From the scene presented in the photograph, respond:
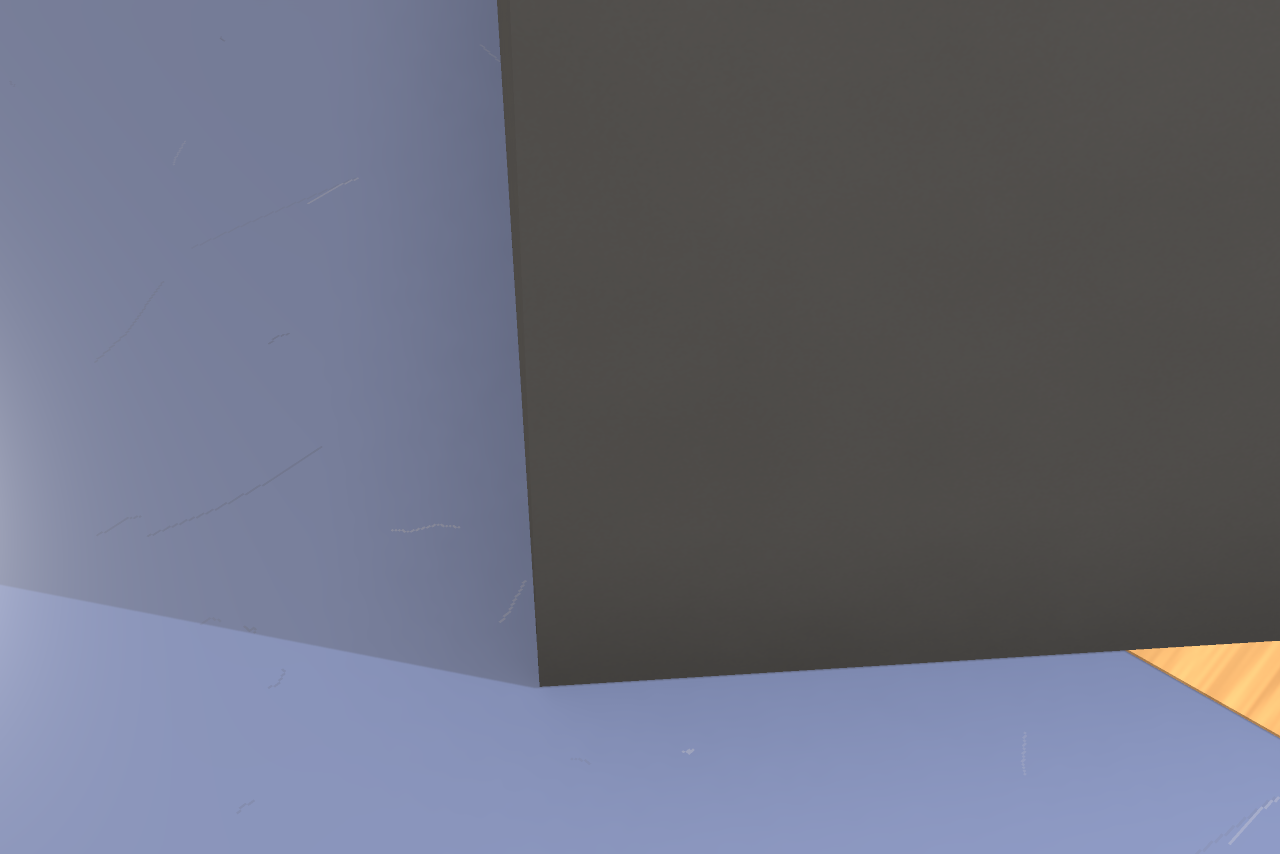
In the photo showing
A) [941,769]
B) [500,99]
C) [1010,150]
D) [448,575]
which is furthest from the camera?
[500,99]

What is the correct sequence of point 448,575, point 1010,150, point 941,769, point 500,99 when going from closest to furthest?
point 1010,150 < point 941,769 < point 448,575 < point 500,99

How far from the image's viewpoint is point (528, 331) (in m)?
0.287

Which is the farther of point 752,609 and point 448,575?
point 448,575

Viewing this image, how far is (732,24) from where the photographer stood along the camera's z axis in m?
0.253

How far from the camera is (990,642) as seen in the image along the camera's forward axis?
34.7 centimetres

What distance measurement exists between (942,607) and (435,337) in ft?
0.408

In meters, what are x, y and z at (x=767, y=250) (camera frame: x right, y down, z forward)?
(0.018, -0.024, 0.280)

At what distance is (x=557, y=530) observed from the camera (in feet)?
1.040

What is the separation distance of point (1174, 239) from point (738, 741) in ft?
0.367

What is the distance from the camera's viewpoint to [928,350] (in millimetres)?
296

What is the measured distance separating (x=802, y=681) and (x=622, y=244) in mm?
103

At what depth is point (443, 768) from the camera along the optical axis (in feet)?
1.095

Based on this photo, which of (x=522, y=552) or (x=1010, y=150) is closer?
(x=1010, y=150)

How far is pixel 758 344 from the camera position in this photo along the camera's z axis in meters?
0.292

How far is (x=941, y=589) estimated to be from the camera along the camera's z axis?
0.335 m

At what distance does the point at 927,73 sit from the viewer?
0.261m

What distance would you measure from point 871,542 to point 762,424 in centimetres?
3.4

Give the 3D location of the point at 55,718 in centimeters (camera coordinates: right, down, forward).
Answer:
(-9.8, 4.9, 34.0)

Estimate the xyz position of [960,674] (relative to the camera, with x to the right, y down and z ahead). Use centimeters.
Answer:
(5.5, 4.3, 34.8)

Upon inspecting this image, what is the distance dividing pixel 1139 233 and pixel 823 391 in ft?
0.167

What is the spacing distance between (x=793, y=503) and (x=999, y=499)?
0.033 m
